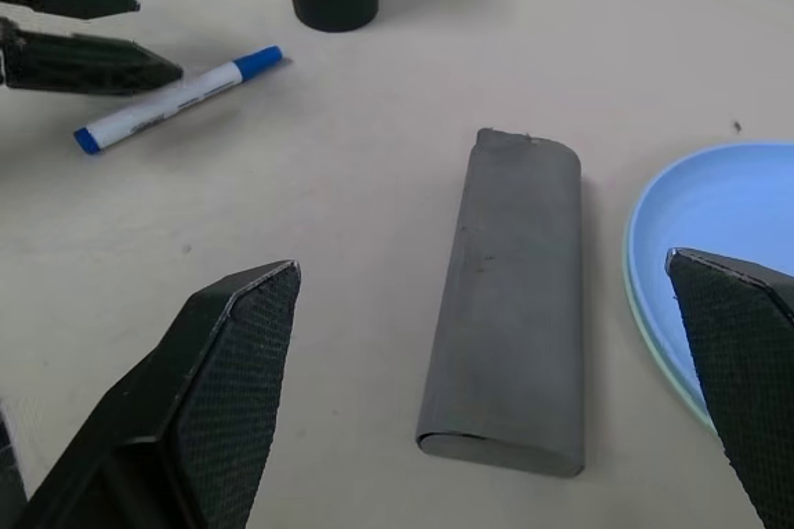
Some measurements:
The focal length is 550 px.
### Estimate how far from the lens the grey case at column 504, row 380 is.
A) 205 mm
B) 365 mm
A)

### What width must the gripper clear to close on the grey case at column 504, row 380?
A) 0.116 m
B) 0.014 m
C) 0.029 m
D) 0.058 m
D)

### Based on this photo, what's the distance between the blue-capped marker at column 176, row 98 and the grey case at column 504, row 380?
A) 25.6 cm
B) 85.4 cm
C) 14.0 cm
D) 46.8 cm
A)

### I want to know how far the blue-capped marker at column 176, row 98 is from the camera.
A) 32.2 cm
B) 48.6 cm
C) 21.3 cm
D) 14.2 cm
A)

